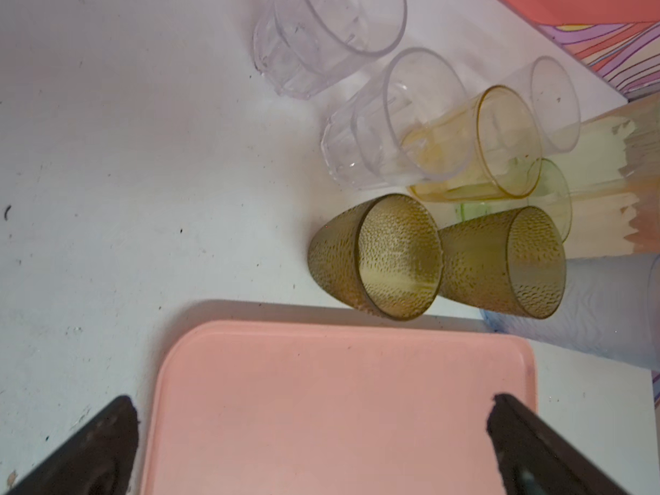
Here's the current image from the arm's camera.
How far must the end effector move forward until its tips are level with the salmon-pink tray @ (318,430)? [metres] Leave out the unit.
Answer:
0.106
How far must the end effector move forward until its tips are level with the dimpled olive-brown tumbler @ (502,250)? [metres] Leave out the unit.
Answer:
0.151
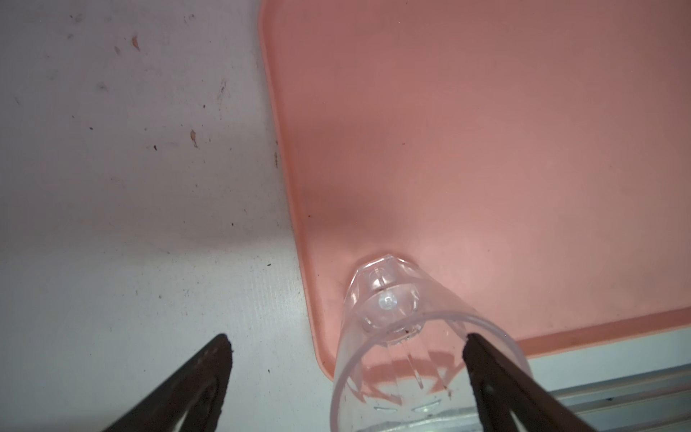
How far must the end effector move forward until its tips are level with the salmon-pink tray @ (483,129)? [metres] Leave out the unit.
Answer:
0.114
